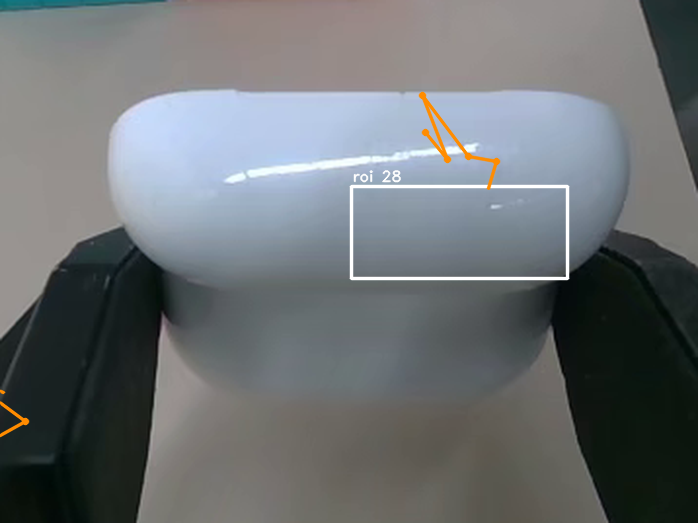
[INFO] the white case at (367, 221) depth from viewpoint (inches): 3
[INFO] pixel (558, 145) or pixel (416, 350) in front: pixel (558, 145)
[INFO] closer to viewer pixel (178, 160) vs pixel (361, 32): pixel (178, 160)
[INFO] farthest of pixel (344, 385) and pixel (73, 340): pixel (344, 385)
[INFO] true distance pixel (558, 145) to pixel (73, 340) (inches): 2
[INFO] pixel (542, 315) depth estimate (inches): 4
